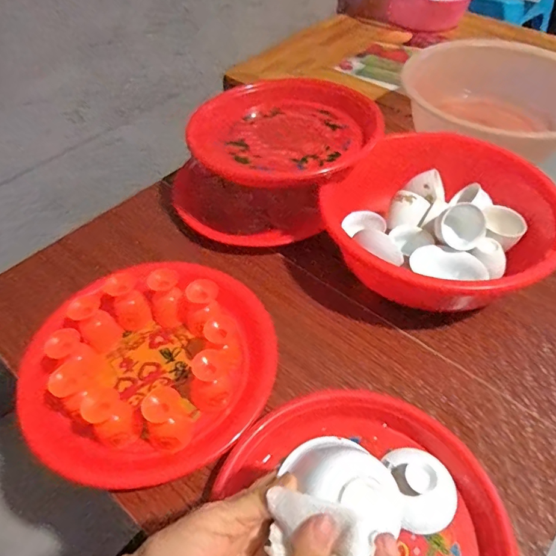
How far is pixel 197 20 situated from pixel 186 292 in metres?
0.724

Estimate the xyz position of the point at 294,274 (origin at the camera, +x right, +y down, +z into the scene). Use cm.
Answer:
(2.1, -0.4, 57.7)

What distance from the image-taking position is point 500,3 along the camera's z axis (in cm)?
143.8

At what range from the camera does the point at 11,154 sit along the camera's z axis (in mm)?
783

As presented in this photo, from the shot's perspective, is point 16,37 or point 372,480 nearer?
point 372,480

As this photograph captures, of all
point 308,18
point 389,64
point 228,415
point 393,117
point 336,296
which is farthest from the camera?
point 308,18

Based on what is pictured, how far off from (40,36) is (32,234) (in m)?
0.358

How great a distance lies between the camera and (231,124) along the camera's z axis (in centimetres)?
64.2

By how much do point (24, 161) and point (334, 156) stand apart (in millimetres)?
568

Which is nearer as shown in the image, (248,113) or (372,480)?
(372,480)

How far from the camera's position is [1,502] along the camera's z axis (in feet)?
3.506

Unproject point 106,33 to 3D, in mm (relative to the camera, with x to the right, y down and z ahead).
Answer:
(-306, -438, 814)

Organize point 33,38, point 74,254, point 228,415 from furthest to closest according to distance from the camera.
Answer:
point 33,38, point 74,254, point 228,415

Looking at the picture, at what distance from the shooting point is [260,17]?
41.76 inches

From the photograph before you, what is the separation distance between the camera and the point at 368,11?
4.288 ft

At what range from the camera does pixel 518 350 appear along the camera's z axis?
1.608 ft

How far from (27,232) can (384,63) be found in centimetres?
87.0

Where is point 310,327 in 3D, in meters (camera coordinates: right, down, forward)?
(0.040, 0.060, 0.552)

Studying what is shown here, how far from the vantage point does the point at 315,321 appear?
55.3cm

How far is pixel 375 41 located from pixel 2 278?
3.353 ft

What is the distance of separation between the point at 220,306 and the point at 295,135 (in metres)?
0.286

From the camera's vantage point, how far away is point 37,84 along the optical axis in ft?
2.522

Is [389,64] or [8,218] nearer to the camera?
[8,218]
